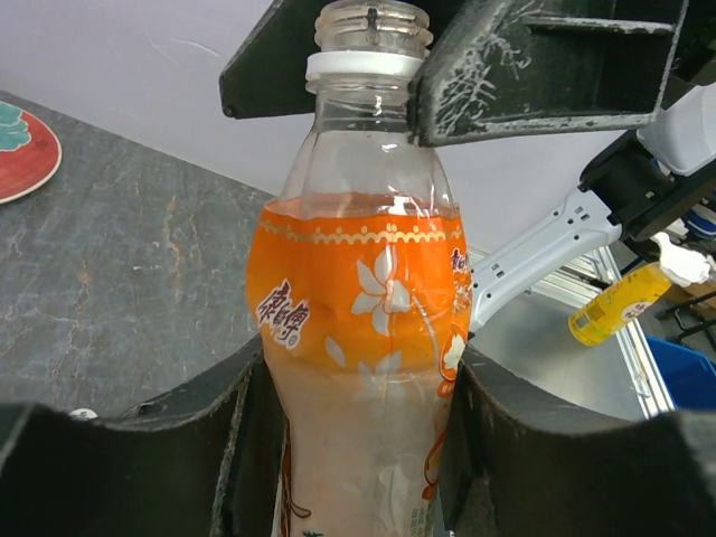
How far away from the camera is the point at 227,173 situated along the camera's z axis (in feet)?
2.41

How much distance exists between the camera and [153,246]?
0.58 metres

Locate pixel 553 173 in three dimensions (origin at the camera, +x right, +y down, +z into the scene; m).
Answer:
(0.313, -0.160, 0.722)

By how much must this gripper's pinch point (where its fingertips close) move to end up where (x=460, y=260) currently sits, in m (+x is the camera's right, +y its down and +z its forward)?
(0.023, -0.021, -0.054)

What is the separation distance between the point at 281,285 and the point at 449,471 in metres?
0.06

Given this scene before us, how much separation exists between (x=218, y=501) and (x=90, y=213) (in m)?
0.62

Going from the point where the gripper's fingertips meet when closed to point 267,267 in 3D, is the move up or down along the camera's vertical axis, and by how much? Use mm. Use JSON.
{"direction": "up", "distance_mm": 19}

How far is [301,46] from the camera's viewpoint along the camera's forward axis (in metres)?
0.14

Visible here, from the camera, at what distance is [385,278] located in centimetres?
8.3

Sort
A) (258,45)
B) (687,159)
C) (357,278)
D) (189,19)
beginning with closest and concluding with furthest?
(357,278), (258,45), (687,159), (189,19)

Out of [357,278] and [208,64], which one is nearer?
[357,278]

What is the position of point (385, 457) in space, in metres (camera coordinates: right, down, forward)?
(0.004, 0.039, 0.091)

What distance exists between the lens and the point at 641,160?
1.443ft

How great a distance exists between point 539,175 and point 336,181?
71.6 centimetres

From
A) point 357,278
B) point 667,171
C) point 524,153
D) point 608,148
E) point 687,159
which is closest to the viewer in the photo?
point 357,278

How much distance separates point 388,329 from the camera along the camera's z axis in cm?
8.3

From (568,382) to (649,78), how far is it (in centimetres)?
69.9

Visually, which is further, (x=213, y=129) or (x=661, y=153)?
(x=213, y=129)

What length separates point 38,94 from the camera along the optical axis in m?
0.69

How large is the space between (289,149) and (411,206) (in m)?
0.68

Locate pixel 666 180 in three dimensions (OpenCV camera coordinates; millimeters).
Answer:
(298, -89, 428)

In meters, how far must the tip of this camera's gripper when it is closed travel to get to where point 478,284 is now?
0.36

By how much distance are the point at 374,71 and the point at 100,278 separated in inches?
21.19

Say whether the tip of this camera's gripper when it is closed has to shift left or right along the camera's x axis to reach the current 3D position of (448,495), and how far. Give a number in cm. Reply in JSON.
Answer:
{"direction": "right", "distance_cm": 2.2}

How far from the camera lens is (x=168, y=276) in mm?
557

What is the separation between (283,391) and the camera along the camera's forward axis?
3.66 inches

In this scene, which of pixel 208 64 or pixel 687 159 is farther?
pixel 208 64
